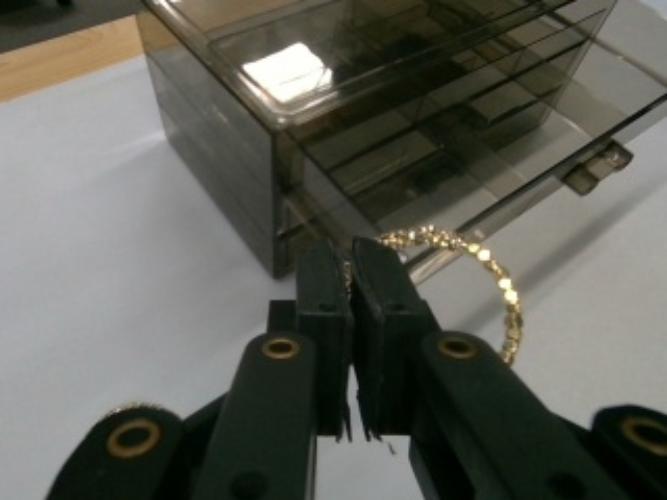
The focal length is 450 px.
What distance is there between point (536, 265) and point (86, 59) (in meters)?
0.380

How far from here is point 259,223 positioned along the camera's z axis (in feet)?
0.713

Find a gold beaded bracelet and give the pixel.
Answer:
(492, 284)

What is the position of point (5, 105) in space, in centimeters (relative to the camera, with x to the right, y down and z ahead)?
(-23.1, -10.2, 29.9)

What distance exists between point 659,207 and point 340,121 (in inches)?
9.65

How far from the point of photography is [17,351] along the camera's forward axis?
206 mm

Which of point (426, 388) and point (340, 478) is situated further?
point (340, 478)

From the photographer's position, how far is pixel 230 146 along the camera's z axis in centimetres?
19.9

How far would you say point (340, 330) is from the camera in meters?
0.078

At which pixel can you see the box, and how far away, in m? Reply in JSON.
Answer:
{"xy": [397, 115], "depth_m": 0.205}

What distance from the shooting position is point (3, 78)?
0.343 meters

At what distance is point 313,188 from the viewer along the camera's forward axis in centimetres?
16.9

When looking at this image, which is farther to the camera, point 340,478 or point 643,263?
point 643,263

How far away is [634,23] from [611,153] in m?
0.121

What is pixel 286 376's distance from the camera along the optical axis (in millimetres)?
65

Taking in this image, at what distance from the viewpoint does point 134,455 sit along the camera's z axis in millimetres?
53

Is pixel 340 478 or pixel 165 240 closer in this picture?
pixel 340 478

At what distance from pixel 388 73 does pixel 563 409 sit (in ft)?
0.578

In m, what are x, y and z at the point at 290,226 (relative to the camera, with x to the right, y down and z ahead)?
(-0.021, -0.011, 0.214)
